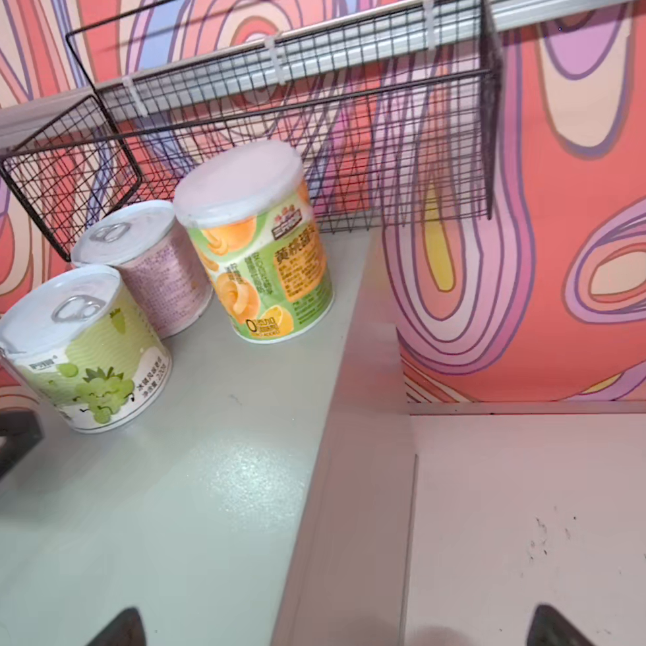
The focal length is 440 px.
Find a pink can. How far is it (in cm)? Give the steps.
Position in the image: (137, 240)
Opposite edges: (104, 218), (207, 305)
Span in the image = sqrt((207 - 104)^2 + (305 - 218)^2) = 135 px
True span ≈ 9.2 cm
Depth = focal length * true span / span in the image = 440 * 9.2 / 135 = 30.0 cm
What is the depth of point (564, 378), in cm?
61.7
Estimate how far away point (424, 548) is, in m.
0.533
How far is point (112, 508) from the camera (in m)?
0.228
